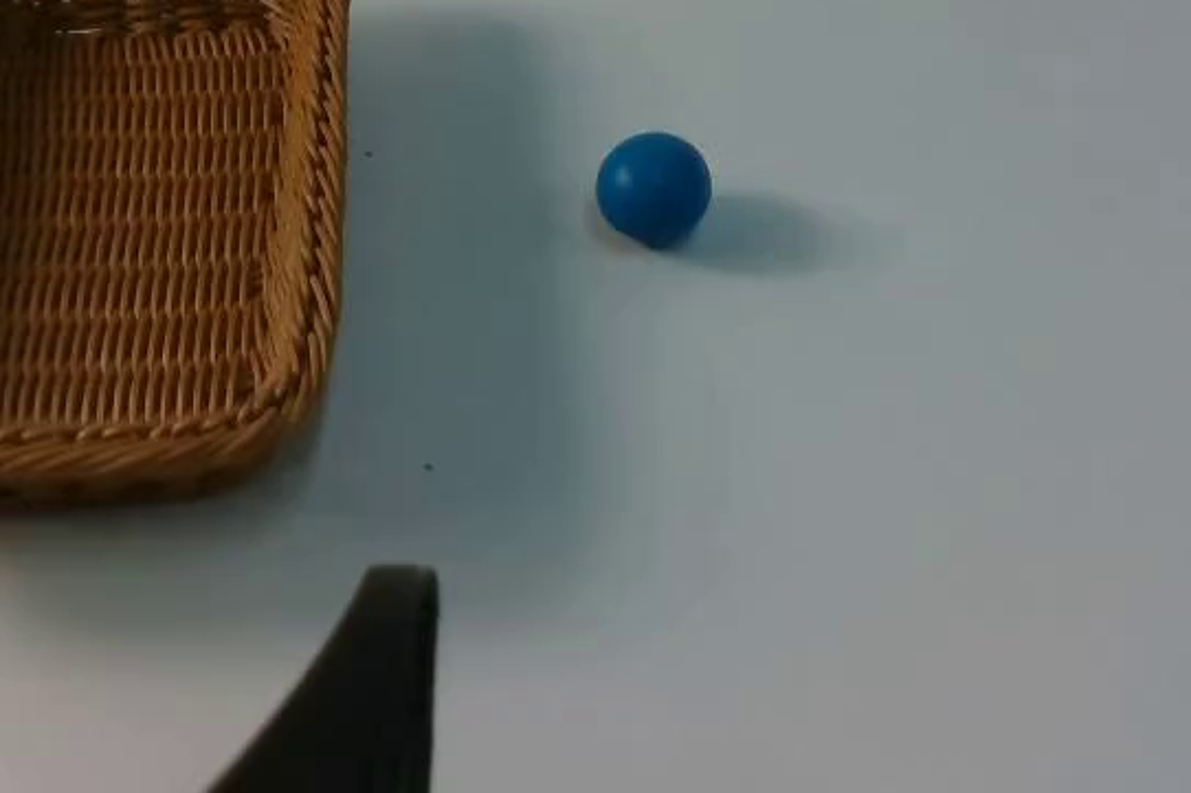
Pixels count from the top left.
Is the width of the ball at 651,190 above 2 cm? yes
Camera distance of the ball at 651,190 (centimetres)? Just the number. 49.5
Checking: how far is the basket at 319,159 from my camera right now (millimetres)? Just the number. 466
